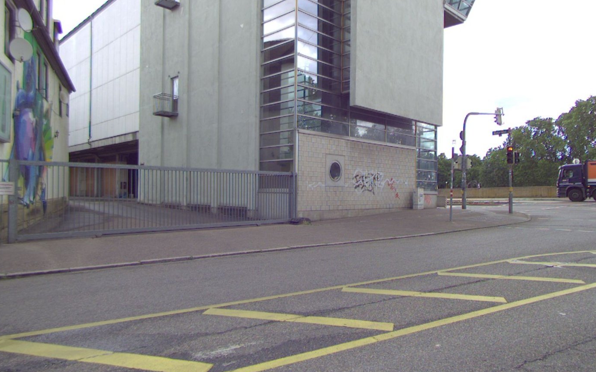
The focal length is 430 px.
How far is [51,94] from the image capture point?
19.4 meters

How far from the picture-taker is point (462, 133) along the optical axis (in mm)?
26310

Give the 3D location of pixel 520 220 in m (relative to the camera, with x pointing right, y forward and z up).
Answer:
(8.53, 16.40, -1.28)

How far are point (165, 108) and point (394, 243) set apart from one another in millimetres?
17157

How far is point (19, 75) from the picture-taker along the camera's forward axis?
1337cm

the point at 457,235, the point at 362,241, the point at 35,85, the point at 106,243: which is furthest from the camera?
the point at 35,85

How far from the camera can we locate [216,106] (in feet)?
69.6

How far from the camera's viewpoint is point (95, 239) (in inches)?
425

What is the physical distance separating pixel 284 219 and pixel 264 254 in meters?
7.82

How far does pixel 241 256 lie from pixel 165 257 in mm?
1617

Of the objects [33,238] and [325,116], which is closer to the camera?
[33,238]

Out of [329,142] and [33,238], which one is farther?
[329,142]

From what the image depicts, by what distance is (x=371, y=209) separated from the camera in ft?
70.1

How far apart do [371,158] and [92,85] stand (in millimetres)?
28395

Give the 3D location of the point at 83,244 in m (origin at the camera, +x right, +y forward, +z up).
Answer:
(-5.11, 10.16, -1.33)

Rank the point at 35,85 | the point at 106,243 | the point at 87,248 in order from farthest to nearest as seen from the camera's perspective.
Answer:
the point at 35,85, the point at 106,243, the point at 87,248

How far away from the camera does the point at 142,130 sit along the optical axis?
27.1 metres

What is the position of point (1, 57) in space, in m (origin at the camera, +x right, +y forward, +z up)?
(-7.99, 11.47, 3.32)

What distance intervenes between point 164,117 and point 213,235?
15191 mm

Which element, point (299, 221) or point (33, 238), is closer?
point (33, 238)

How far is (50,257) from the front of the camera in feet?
28.1

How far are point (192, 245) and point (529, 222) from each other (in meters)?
12.2

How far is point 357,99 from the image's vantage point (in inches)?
743
